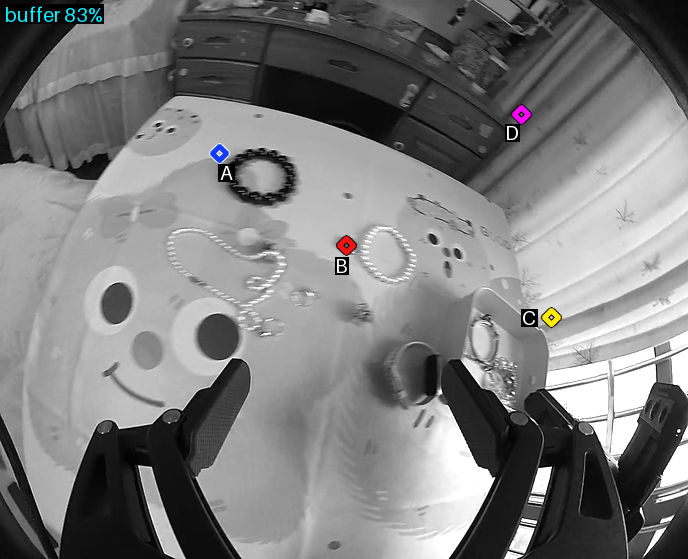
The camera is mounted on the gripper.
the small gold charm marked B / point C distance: 526 millimetres
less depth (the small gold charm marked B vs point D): the small gold charm marked B
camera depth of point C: 471 millimetres
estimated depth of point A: 276 millimetres
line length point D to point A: 971 millimetres
